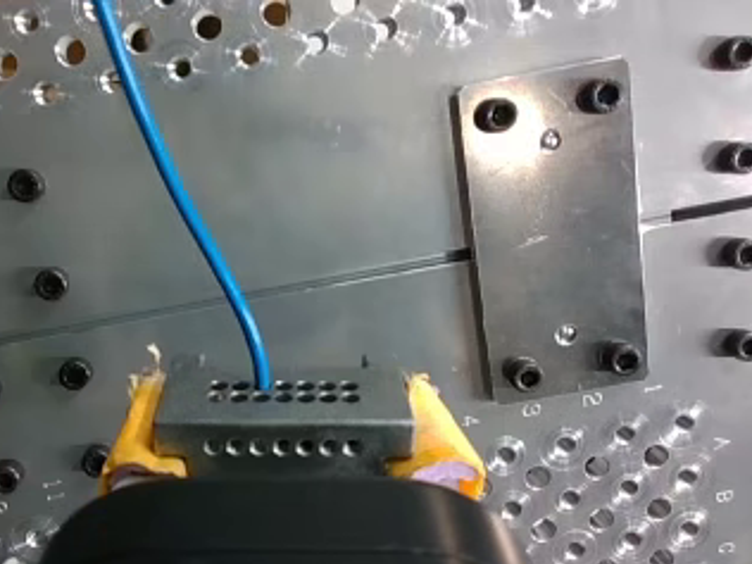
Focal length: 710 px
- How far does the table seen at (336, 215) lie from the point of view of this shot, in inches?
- 8.7 in
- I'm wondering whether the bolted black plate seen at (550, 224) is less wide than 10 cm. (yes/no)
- Yes
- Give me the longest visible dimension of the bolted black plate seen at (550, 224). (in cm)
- 9.9 cm
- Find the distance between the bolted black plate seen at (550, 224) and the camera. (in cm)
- 21.8 cm
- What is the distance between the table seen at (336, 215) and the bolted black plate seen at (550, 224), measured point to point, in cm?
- 6.5 cm
